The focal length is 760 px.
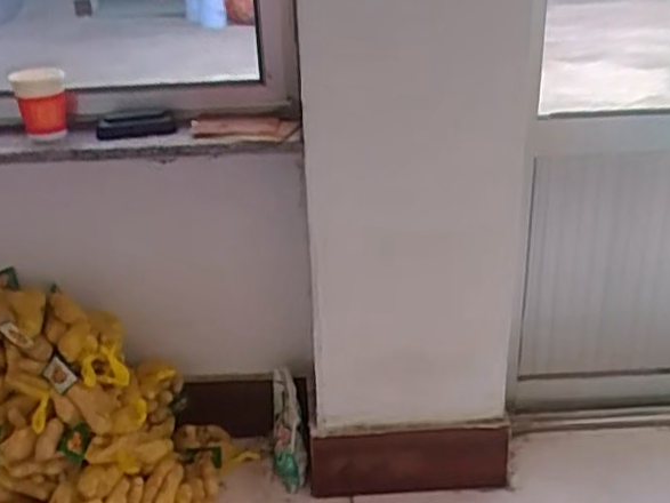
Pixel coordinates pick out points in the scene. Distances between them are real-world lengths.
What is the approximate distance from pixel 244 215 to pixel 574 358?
0.682 meters

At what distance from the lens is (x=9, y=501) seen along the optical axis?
1.155 metres

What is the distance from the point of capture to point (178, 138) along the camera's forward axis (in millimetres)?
1080

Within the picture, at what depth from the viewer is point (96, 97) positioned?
1.250m

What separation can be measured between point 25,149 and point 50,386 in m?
0.354

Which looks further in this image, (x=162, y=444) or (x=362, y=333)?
(x=362, y=333)

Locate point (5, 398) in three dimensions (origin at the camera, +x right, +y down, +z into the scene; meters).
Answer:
(-0.498, 0.222, 1.154)

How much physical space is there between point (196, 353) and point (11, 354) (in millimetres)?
402

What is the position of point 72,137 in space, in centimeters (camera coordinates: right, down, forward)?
(-38.1, -16.5, 110.8)

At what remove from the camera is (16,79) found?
109.2 cm

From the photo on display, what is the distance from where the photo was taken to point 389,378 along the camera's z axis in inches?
50.30

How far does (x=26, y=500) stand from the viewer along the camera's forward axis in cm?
115.2

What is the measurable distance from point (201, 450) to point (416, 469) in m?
0.361

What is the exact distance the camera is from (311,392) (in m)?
1.277

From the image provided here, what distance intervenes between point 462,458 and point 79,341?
630 millimetres

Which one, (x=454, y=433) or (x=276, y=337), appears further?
(x=276, y=337)

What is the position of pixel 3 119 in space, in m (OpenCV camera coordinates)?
(-0.494, -0.197, 1.139)

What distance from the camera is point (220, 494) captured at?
126.0 cm

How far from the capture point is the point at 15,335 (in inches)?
44.07

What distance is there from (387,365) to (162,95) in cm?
57.7
